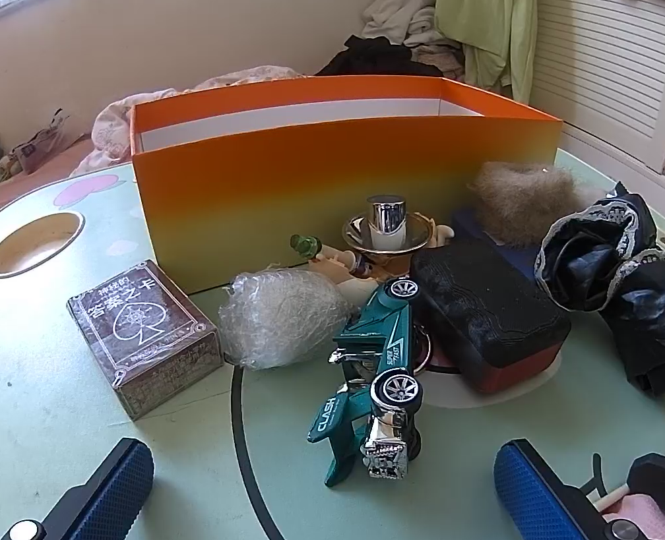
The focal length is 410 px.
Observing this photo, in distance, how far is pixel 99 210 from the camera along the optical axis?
0.250m

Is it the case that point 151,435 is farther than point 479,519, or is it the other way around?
point 151,435

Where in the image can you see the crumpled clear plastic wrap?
(281, 316)

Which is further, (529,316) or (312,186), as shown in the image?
(312,186)

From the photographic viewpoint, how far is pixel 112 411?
0.396 ft

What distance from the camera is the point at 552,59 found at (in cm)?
92.2

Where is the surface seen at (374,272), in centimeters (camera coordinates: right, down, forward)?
(1.7, 0.1, 16.0)

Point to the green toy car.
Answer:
(377, 374)

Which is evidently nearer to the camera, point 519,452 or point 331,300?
point 519,452

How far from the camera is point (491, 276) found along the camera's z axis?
141 millimetres

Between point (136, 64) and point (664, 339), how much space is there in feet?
4.647

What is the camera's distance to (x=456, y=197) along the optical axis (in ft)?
0.682

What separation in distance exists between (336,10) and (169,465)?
1473mm

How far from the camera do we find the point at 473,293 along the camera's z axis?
0.437 ft

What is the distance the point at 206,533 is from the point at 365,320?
79 mm

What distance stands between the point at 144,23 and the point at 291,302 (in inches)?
52.86

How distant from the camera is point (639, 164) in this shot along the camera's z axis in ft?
2.542

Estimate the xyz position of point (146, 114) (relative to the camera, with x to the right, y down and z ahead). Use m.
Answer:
(-0.116, -0.103, 0.226)

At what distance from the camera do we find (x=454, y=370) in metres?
0.138
